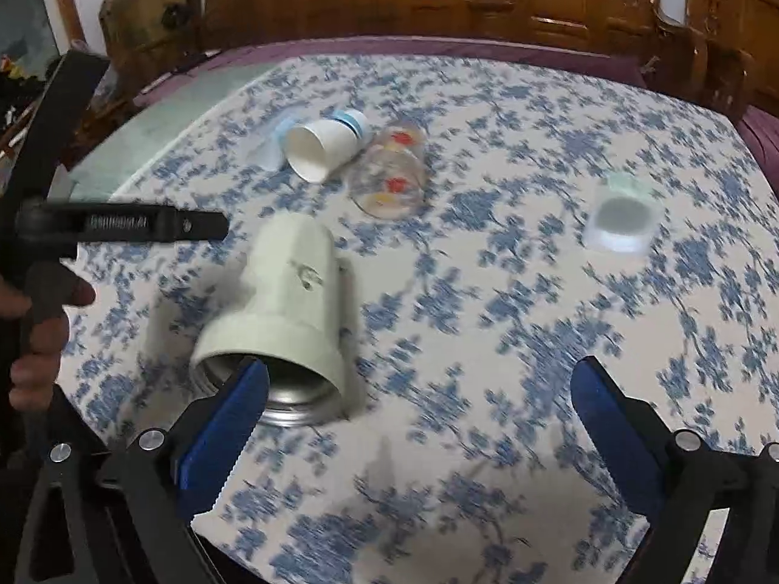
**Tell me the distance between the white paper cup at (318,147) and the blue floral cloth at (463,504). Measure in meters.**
0.348 meters

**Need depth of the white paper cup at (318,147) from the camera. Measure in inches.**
14.7 inches

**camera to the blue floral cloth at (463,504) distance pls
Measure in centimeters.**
18.3 centimeters

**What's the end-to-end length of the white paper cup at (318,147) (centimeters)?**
10.2 centimeters

